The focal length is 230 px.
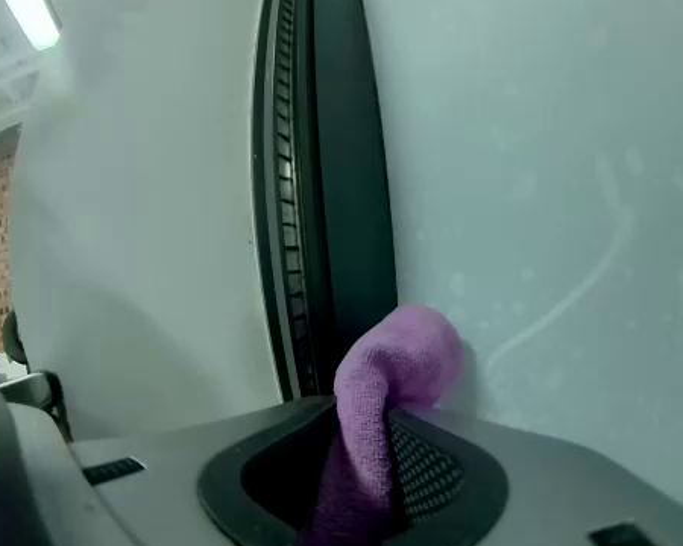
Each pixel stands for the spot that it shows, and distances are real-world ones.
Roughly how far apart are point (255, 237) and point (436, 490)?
22.5cm

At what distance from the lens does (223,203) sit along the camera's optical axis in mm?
207

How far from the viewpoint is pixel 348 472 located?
8.2 centimetres

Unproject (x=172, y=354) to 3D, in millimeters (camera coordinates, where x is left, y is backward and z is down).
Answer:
(167, -193, 76)

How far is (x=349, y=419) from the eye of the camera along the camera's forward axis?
90 millimetres

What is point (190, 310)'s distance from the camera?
20.1cm

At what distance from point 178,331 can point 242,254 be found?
0.098 m

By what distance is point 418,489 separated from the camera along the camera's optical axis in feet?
0.218

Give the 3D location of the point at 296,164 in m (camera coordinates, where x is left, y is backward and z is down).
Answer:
(0.029, -0.140, -0.069)

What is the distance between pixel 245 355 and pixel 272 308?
6.2 centimetres

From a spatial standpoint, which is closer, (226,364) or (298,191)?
(298,191)

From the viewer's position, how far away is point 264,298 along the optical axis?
217mm

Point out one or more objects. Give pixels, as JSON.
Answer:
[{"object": "frosted glass", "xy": [610, 202]}, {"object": "purple cloth", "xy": [383, 385]}]

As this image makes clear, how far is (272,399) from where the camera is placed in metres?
0.230

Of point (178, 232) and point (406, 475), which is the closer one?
point (406, 475)

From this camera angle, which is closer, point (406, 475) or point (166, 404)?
point (406, 475)

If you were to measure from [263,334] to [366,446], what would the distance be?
16.8cm

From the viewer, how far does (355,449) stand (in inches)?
3.33
